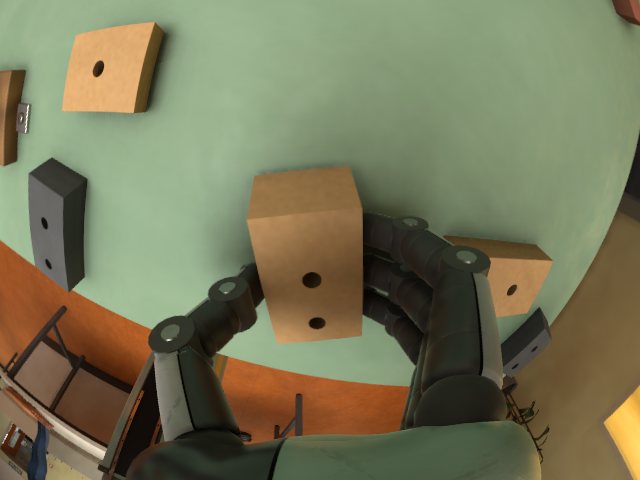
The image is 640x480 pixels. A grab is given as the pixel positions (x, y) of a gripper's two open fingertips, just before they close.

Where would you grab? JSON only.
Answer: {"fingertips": [[106, 129], [130, 15]]}

